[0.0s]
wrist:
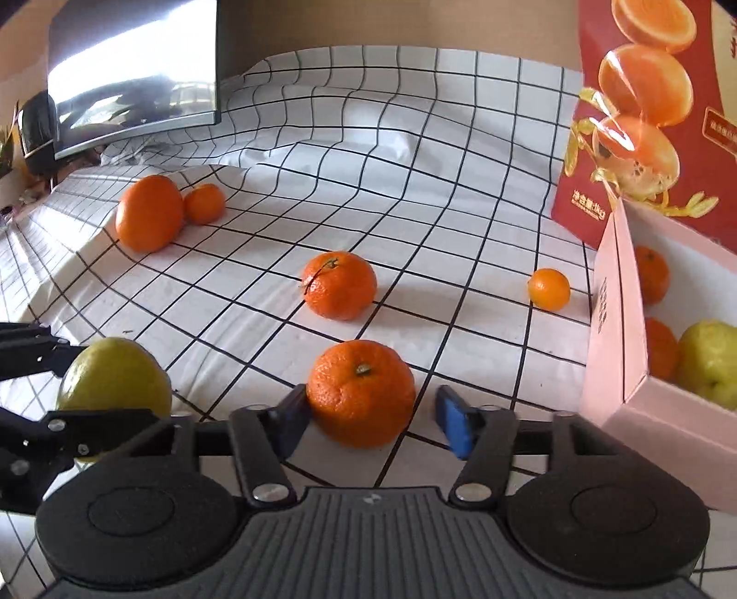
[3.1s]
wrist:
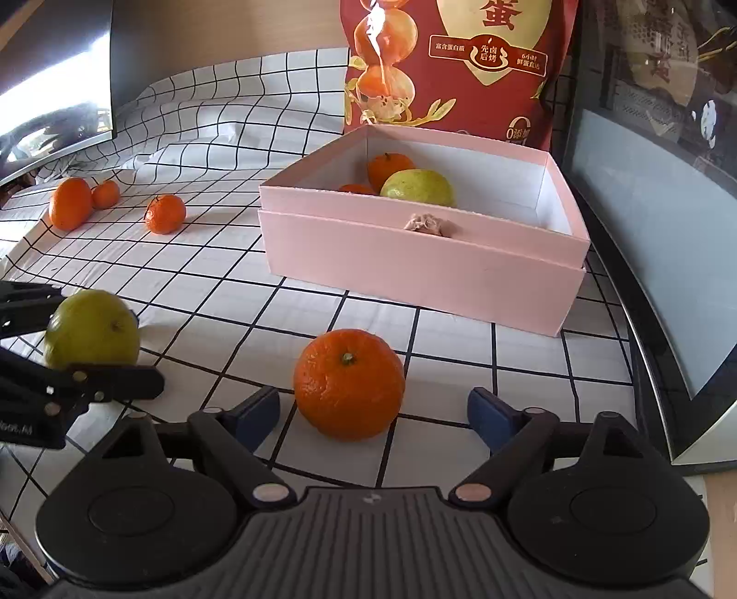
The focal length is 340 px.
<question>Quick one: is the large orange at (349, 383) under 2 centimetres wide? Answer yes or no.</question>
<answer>no</answer>
